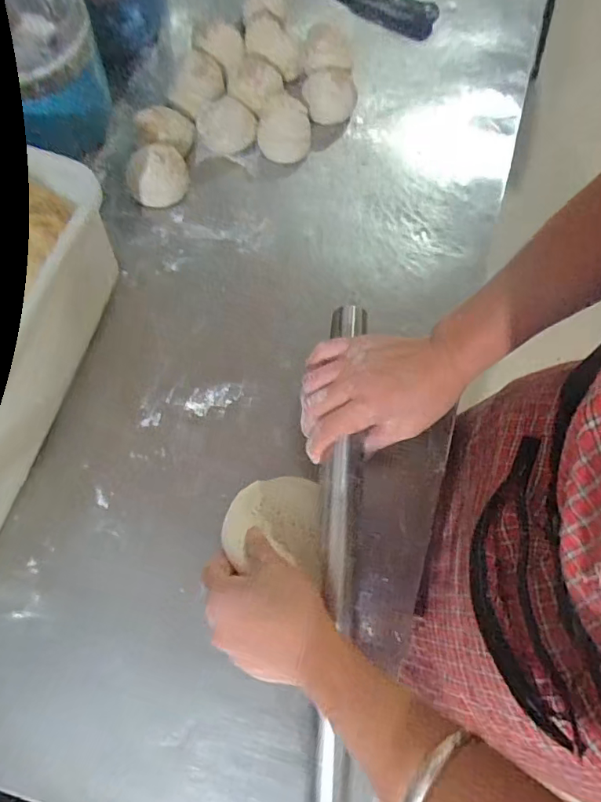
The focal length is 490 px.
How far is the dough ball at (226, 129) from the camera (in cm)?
54.8
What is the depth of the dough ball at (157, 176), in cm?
51.8
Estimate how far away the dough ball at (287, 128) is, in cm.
54.7
